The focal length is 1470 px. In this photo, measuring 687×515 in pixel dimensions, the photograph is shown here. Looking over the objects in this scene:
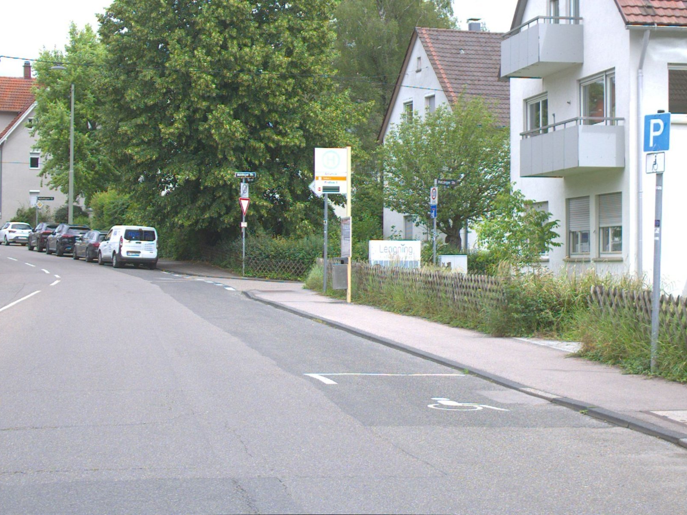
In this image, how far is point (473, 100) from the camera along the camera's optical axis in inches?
2405

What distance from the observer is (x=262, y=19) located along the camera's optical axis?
2397 inches

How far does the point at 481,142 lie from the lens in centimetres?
5969

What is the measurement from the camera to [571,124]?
38.2 metres

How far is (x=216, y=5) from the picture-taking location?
61.1 metres

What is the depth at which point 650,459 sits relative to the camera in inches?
422

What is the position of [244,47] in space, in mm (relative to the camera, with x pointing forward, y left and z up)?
(59952, 4054, 8501)

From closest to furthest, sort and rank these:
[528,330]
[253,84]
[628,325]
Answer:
[628,325]
[528,330]
[253,84]

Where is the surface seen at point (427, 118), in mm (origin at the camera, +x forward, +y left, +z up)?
(61485, -3510, 5768)

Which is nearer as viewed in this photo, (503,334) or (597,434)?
(597,434)

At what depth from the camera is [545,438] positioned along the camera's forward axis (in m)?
11.8

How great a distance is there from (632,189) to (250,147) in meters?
28.7

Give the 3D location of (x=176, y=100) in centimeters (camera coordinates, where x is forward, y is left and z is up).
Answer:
(6090, 693, 649)

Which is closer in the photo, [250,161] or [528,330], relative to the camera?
[528,330]

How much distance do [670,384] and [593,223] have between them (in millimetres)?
21848

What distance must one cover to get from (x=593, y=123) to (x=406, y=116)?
122ft

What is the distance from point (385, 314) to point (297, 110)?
33158mm

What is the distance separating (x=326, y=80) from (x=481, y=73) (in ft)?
32.8

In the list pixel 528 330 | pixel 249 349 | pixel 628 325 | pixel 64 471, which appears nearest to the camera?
pixel 64 471

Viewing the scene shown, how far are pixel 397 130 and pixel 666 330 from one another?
59.0 metres

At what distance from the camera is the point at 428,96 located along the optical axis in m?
70.9

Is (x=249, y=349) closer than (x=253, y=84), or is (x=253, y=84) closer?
(x=249, y=349)

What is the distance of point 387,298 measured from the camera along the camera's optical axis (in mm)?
31929
